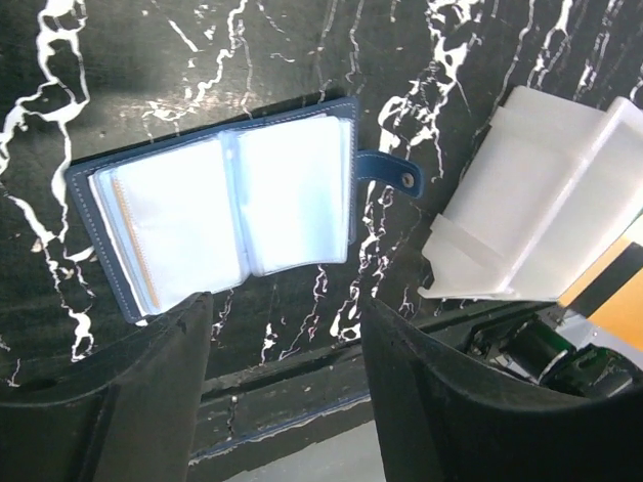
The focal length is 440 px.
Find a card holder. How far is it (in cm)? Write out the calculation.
Position in the image: (218, 205)
Endpoints: (94, 246), (396, 158)
Apparent span = √((396 - 94)² + (246 - 158)²) = 315 px
True span ≈ 18.3 cm
Depth = focal length · true span / apparent span = 440 · 18.3 / 315 = 25.6 cm
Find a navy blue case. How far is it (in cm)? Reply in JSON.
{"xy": [381, 168], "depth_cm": 28.4}
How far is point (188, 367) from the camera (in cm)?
11.9
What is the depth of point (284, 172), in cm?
24.6
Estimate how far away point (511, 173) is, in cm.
31.2
